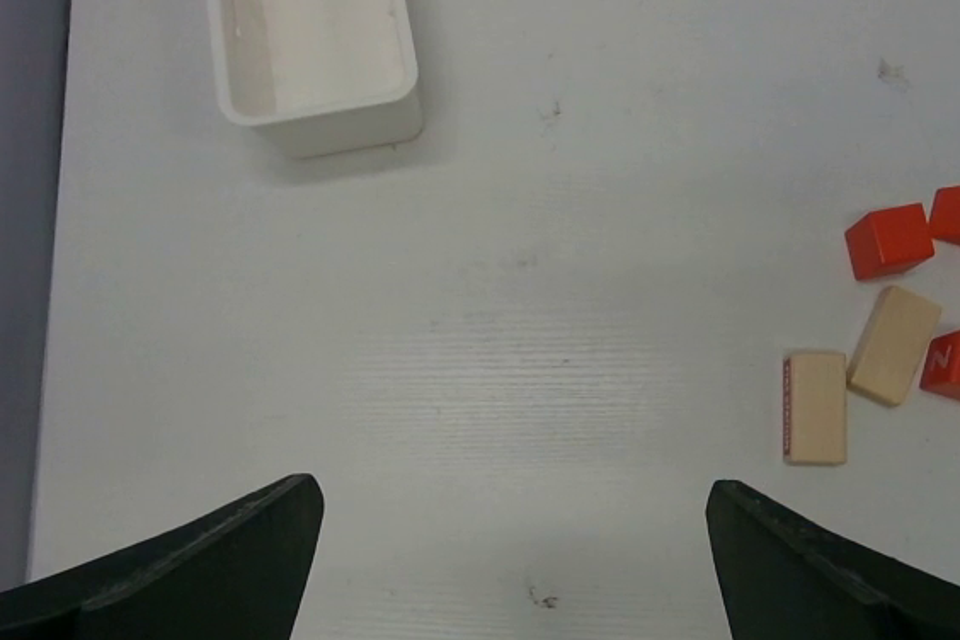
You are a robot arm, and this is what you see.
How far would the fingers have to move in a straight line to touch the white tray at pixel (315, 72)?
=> approx 35.0 centimetres
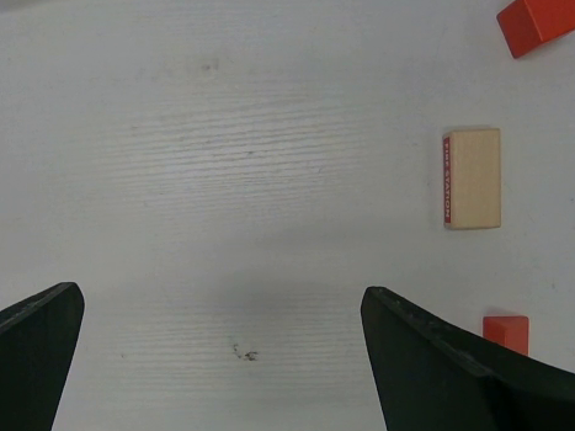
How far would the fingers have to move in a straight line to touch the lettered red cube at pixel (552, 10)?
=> approx 25.1 centimetres
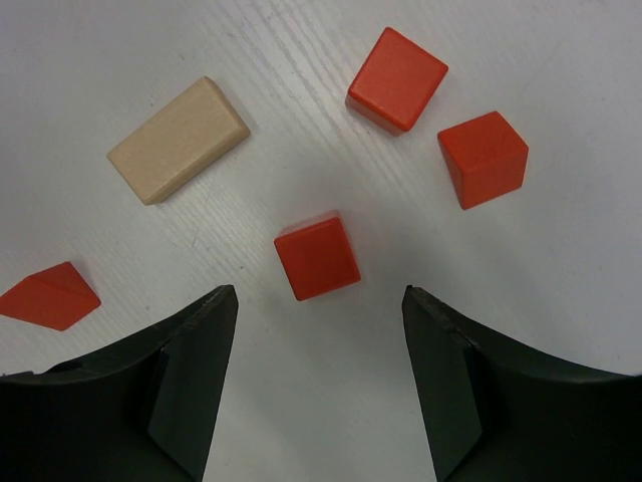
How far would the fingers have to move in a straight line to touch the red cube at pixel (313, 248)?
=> approx 2.4 centimetres
